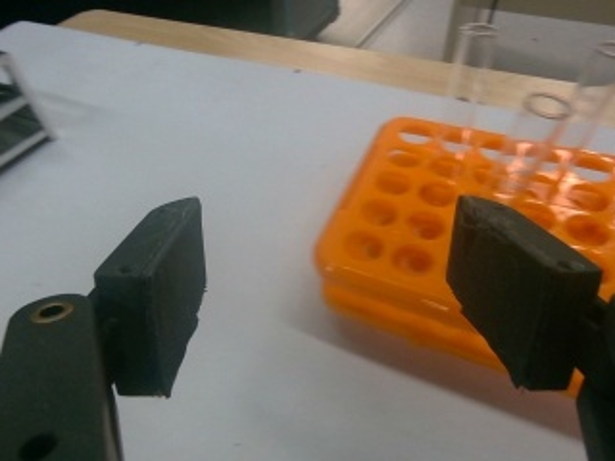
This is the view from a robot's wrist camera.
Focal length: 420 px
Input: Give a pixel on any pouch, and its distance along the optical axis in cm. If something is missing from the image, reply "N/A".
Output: N/A
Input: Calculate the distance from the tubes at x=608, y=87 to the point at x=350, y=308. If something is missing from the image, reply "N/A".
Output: 13.9 centimeters
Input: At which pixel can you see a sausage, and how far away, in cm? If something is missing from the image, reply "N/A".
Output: N/A
